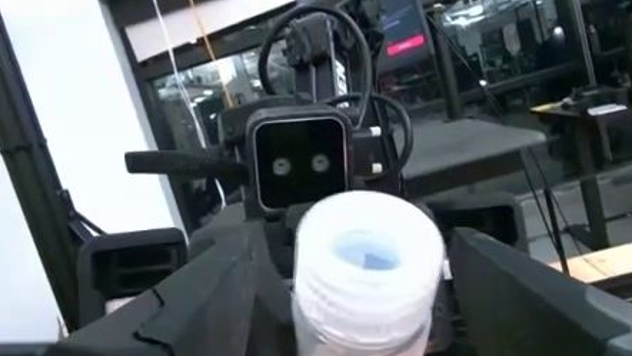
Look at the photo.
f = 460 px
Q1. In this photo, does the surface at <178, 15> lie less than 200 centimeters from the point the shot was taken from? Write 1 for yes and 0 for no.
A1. 0

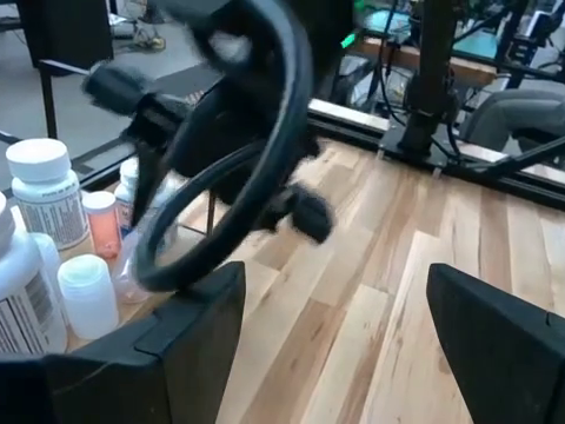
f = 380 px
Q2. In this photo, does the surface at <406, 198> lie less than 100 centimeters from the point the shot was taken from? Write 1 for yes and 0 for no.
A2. 1

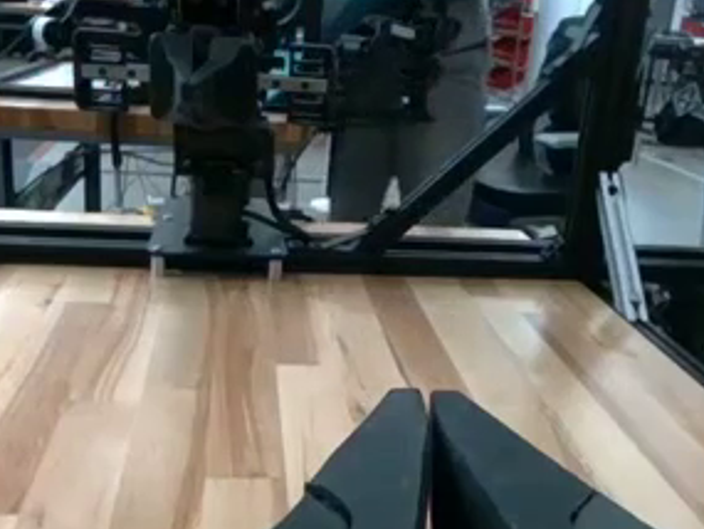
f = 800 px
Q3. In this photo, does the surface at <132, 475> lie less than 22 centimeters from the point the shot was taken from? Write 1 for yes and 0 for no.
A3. 0

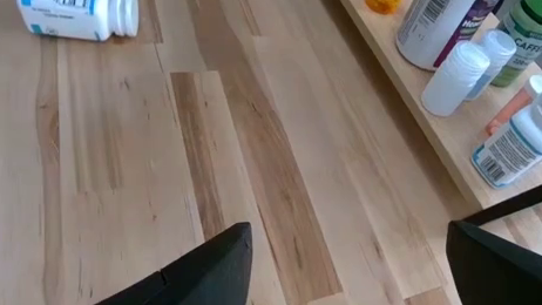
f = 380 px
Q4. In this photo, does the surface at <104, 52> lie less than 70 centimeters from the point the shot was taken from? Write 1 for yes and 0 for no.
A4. 1

